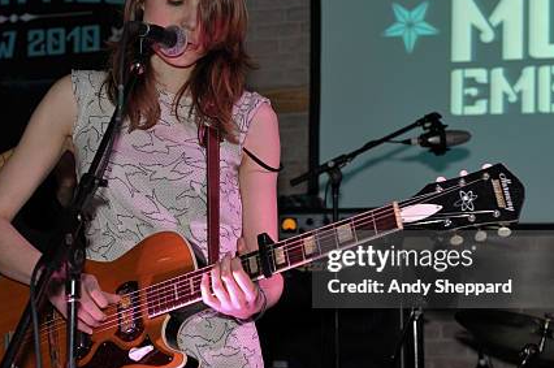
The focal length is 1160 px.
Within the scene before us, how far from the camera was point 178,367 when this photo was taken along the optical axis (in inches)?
90.9

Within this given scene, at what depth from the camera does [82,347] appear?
97.7 inches

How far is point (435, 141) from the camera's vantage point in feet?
17.1

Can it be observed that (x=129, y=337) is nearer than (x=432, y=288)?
Yes

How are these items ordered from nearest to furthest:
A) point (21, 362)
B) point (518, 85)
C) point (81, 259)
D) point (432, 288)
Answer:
point (81, 259) → point (21, 362) → point (432, 288) → point (518, 85)

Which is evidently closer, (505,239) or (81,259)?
(81,259)

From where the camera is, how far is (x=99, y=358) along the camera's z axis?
246cm

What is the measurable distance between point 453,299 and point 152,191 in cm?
271

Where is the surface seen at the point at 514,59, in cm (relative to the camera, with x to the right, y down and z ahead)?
(119, -62, 583)

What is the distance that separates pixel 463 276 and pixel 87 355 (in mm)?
2761

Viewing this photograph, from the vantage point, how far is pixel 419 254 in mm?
4999

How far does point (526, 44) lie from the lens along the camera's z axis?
585 centimetres

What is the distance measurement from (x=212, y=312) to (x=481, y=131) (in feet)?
12.2

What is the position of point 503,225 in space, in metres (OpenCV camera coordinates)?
(0.48, 0.09, 2.46)

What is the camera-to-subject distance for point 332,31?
20.6 feet

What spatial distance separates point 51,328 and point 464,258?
2.65 metres

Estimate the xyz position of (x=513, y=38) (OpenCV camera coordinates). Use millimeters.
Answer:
(1186, -732, 5863)

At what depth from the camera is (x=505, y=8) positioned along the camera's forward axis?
5889 millimetres

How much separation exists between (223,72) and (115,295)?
1.75 feet

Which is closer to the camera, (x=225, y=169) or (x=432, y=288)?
(x=225, y=169)

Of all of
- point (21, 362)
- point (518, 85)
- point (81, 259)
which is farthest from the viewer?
point (518, 85)

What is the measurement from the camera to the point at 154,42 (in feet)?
7.62

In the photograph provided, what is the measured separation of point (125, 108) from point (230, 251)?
0.38 m
